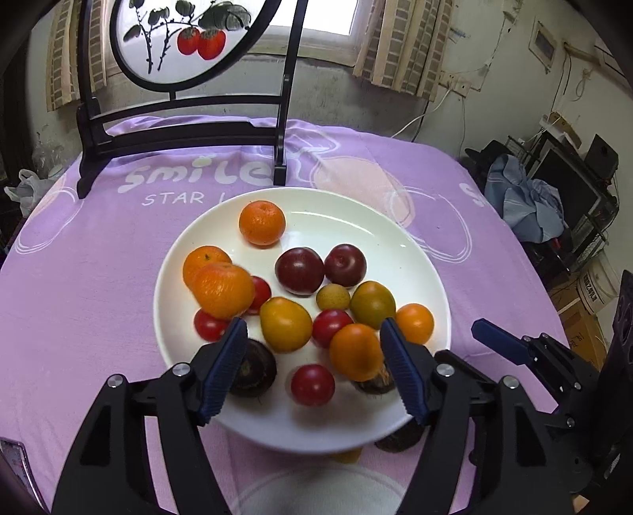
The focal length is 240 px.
* **viewer distance to the surface at 252,134:** 332 mm
* **viewer distance to the surface at 148,309:** 180 mm
* **the surface at 364,196 camera range:** 326 mm
* **closer one (the surface at 489,128, the surface at 158,87):** The surface at 158,87
* **closer to viewer the surface at 237,398 vs the surface at 331,180:** The surface at 237,398
